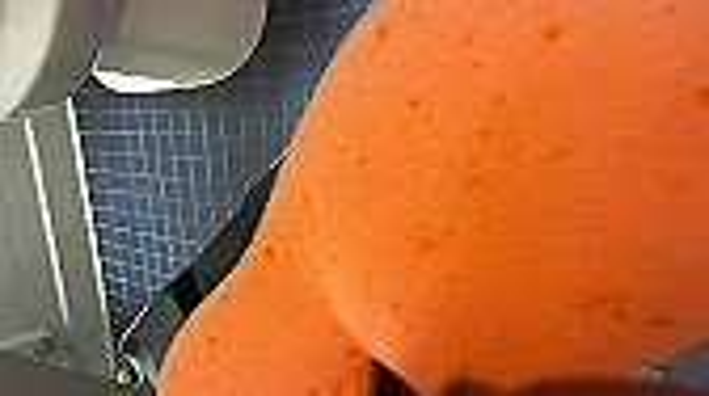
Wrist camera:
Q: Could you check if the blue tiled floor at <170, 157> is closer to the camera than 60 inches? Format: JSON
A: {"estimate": true}
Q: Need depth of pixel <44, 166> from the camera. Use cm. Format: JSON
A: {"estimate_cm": 96.7}
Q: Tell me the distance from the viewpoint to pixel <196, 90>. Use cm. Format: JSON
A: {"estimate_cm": 79.1}
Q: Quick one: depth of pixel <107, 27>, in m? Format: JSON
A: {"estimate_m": 0.483}
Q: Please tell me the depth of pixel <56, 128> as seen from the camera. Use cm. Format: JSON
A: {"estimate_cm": 98.8}
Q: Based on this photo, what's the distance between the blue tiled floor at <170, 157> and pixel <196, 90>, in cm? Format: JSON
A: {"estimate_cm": 18.4}
